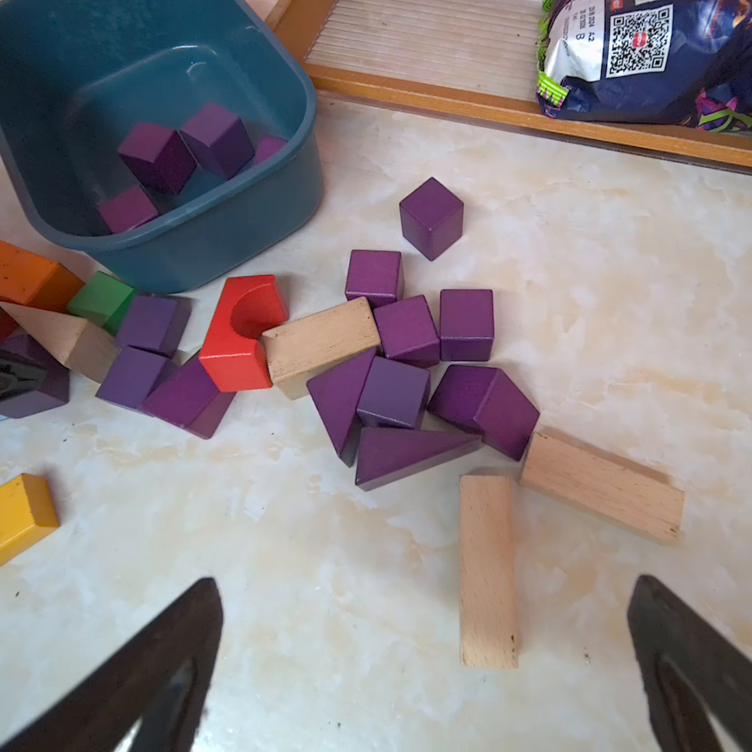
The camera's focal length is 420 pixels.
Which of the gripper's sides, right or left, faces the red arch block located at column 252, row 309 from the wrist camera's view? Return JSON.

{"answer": "left"}

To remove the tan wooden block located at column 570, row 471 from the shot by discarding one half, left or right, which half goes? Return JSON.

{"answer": "right"}

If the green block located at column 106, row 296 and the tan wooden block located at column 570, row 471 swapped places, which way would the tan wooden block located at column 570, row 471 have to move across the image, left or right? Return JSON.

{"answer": "left"}

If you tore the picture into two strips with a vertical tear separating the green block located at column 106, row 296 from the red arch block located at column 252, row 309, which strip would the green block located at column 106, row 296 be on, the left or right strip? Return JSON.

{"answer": "left"}

